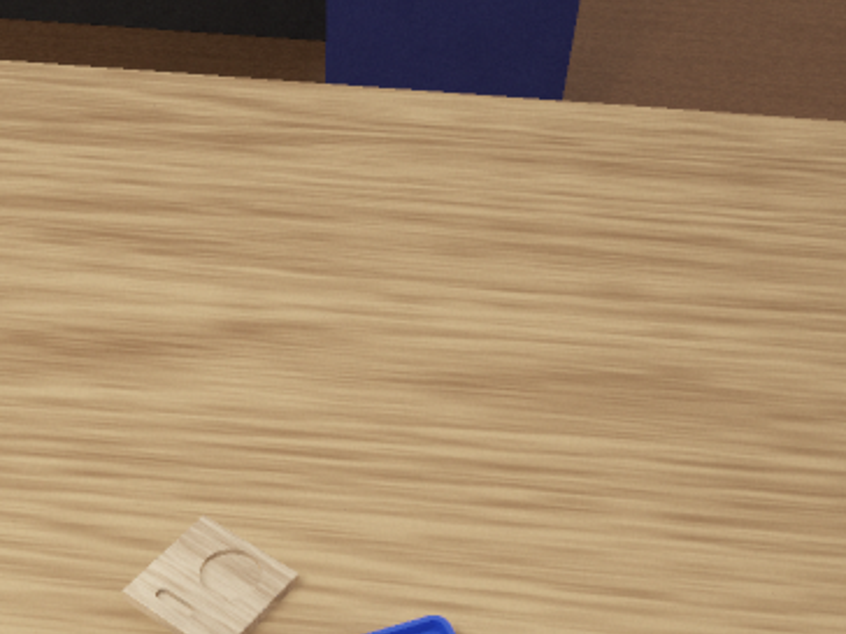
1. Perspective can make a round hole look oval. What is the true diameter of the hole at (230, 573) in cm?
3.2 centimeters
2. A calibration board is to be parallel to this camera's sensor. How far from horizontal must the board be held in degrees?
49°
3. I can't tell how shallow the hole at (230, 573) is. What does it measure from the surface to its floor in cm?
0.4 centimeters
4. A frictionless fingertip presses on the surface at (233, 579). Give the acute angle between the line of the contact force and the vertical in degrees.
0°
